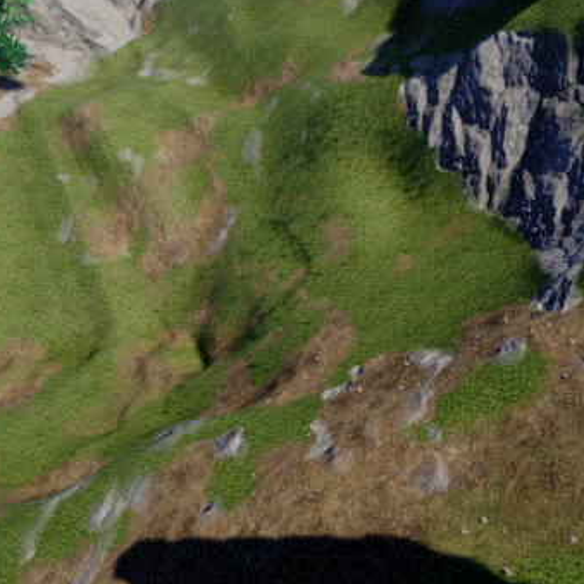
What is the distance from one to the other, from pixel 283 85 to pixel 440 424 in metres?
40.5

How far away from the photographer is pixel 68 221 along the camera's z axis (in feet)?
169

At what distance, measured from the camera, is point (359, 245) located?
38.5 m

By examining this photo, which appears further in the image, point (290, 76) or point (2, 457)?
point (290, 76)

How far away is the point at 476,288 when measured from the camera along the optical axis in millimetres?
30811

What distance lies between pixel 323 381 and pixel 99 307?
25.1m

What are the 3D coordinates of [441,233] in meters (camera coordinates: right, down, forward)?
(9.85, -3.72, 36.79)

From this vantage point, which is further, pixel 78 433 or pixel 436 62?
pixel 436 62

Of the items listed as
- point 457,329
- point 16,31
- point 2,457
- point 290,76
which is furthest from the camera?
point 16,31

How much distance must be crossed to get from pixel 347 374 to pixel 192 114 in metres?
36.6

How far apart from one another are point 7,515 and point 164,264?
24.4m

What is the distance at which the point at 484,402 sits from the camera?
72.7 ft

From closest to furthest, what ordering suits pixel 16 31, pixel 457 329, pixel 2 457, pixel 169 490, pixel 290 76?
pixel 169 490
pixel 457 329
pixel 2 457
pixel 290 76
pixel 16 31

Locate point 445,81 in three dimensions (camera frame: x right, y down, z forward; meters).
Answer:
(10.93, -14.86, 40.59)

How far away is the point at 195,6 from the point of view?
2627 inches

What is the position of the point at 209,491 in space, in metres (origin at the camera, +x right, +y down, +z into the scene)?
(-3.71, 9.00, 24.07)

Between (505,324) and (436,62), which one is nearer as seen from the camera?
(505,324)

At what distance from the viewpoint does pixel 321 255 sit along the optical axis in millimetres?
39484

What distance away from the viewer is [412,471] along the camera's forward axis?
2101 centimetres

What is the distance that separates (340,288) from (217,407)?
435 inches

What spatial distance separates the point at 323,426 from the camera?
24.9m

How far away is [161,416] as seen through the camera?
3594 centimetres

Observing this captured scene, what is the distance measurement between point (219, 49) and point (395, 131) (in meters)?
28.5
